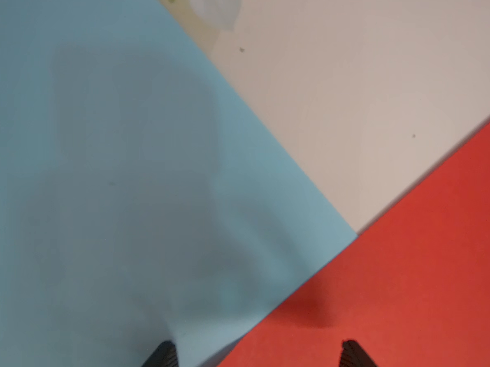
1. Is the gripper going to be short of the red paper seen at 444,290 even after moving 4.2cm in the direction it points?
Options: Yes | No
No
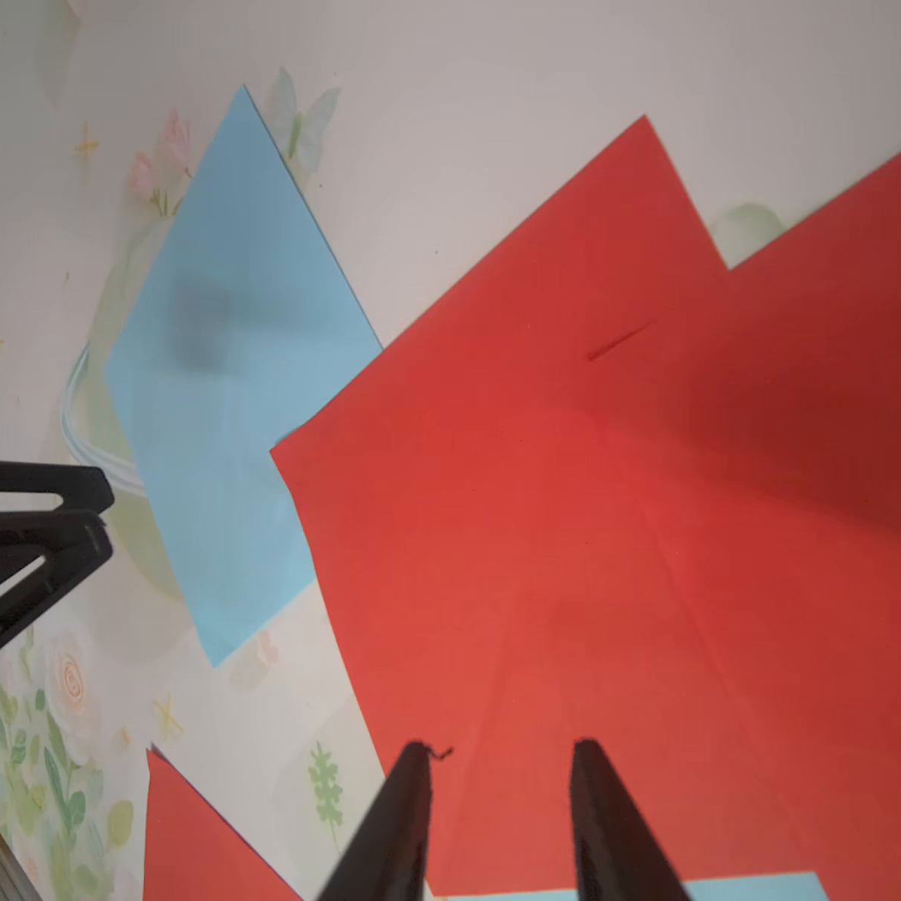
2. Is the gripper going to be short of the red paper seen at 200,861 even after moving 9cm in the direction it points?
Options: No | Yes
Yes
